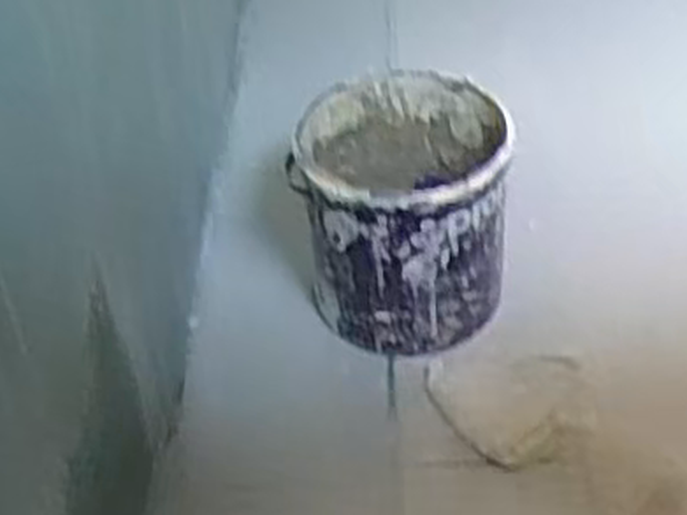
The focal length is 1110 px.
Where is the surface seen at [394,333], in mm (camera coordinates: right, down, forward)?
(44, 65, 960)

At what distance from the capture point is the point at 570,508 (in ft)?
2.815

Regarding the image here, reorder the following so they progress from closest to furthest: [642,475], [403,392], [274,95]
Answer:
[642,475]
[403,392]
[274,95]

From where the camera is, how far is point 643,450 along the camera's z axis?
0.867 metres

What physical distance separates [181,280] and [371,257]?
0.209 m

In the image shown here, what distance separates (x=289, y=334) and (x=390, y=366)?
107 mm

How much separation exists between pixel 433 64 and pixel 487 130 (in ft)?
3.323

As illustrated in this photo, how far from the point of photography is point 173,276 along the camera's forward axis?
1.024m

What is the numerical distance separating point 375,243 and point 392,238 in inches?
0.71

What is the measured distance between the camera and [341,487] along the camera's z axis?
2.887ft

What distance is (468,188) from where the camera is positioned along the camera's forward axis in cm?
85.8

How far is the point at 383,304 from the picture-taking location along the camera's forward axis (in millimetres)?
937

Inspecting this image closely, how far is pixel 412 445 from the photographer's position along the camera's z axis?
931 millimetres

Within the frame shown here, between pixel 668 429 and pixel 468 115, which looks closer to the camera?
pixel 668 429

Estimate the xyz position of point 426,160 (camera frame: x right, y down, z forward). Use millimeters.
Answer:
(78, -91, 1044)

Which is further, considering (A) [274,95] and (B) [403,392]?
(A) [274,95]

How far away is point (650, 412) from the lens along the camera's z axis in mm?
893

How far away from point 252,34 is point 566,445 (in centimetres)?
116.8

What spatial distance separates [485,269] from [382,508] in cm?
21.5

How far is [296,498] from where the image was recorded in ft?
2.883

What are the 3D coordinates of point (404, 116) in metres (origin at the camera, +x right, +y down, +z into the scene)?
(0.056, -0.128, 1.010)

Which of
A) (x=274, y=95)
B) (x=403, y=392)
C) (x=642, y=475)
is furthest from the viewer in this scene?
(x=274, y=95)

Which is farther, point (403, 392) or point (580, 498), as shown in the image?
point (403, 392)
